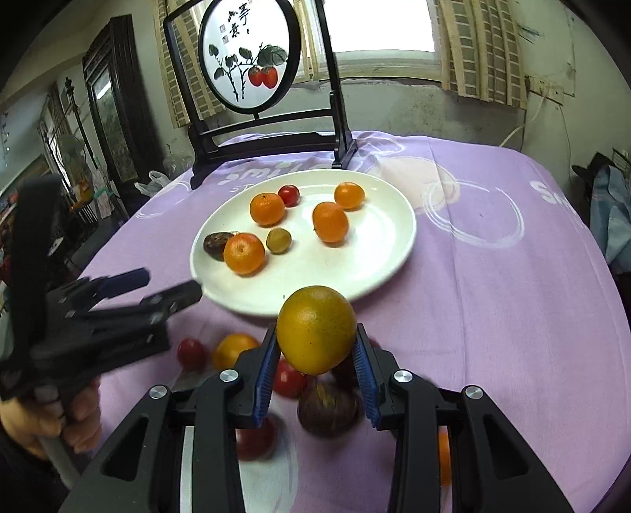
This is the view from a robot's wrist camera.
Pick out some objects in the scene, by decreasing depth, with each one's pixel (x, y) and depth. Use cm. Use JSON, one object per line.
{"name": "white plastic bag", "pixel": [159, 180], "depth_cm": 99.8}
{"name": "red cherry tomato", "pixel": [255, 75], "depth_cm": 33.0}
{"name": "red cherry tomato", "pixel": [290, 194], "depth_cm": 32.2}
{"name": "red cherry tomato", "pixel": [270, 78], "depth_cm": 32.1}
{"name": "small orange fruit", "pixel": [348, 195], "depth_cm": 29.1}
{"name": "small orange fruit", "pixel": [266, 209], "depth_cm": 29.1}
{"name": "brown chestnut", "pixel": [214, 244], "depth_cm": 25.9}
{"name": "white plate", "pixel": [380, 237], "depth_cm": 25.8}
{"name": "small orange fruit", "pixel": [331, 223], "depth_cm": 24.4}
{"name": "small orange fruit", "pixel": [243, 253], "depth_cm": 23.5}
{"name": "red cherry tomato", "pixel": [191, 355], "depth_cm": 18.1}
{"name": "small orange fruit", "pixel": [225, 356], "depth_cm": 16.6}
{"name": "red cherry tomato", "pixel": [289, 382], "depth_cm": 15.3}
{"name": "brown chestnut", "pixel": [324, 409], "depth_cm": 13.8}
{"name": "red cherry tomato", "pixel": [252, 444], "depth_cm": 11.8}

